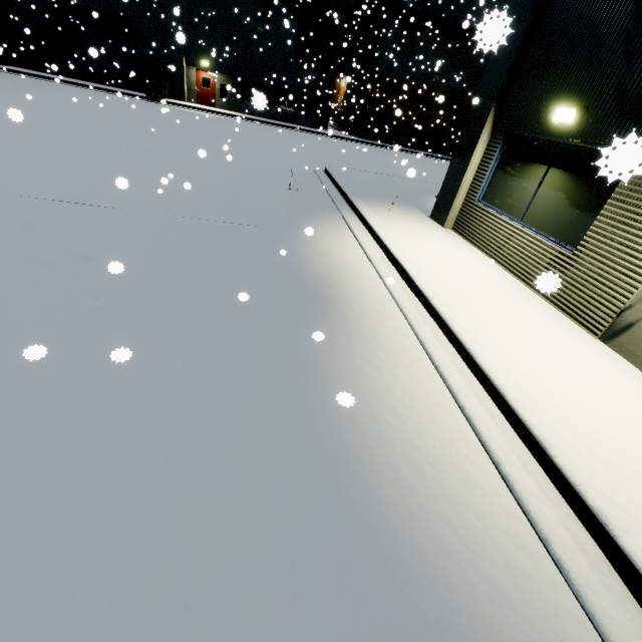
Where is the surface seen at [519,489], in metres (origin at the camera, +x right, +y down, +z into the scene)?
(1.70, 1.44, 2.75)

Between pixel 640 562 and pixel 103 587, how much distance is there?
3.47 m

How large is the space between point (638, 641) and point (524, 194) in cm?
687

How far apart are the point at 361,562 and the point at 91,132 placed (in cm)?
1517

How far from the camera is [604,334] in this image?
16.0 ft

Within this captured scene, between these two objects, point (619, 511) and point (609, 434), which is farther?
point (609, 434)

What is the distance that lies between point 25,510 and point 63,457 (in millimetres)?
362

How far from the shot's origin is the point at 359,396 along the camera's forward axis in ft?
11.1

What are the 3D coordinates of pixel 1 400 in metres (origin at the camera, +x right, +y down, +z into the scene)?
(-2.60, 0.65, 2.62)

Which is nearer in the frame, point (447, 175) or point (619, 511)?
point (619, 511)

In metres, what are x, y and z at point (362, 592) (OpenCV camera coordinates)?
(0.26, 1.71, 2.02)

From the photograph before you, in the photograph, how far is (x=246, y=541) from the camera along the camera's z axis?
2.14 m

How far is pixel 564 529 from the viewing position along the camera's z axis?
8.32 feet

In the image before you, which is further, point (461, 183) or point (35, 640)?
point (461, 183)

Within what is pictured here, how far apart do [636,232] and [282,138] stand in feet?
66.0

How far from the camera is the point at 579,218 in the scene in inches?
215

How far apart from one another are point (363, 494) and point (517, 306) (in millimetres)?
4419

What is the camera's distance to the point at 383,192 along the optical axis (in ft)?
36.8

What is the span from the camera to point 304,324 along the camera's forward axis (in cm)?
428

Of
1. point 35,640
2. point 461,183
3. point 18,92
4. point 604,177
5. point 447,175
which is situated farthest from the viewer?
point 18,92

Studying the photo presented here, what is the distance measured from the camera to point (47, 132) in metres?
10.3

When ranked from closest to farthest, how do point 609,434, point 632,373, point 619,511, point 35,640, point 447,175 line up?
point 35,640, point 619,511, point 609,434, point 632,373, point 447,175

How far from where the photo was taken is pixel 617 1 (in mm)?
4965
